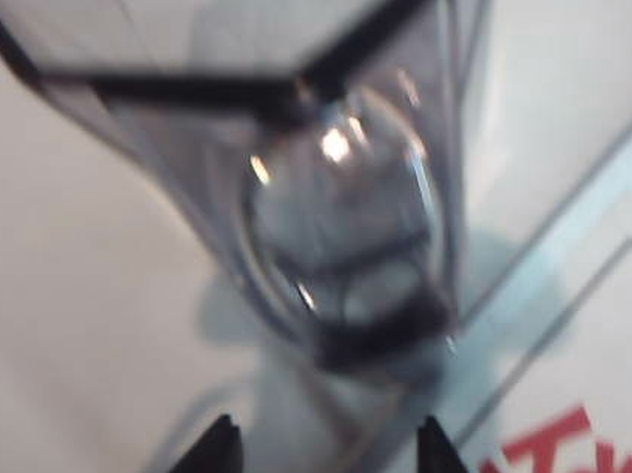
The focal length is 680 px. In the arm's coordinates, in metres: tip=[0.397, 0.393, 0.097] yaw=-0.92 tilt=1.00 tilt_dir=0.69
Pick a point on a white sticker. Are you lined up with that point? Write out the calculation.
White sticker: at (611, 421)
Spot straight below the gripper: (365, 462)
Gap right in the image ≈ 0.048 m
Gap up in the image ≈ 0.009 m
Image right, in the arm's axes = (cos(yaw), sin(yaw)) = (cos(-0.92), sin(-0.92)) = (0.606, -0.796)
Image up, in the arm's axes = (-sin(yaw), cos(yaw)) = (0.796, 0.606)
Move = gap right × image right + gap up × image up = 0.048 × (0.606, -0.796) + 0.009 × (0.796, 0.606) = (0.036, -0.033) m
Target = tip + move = (0.397, 0.393) + (0.036, -0.033) = (0.433, 0.360) m
Length of the move = √(0.036² + (-0.033)²) = 0.049 m
Lined up (within 0.02 m)? 0.049 ≥ 0.02, so no
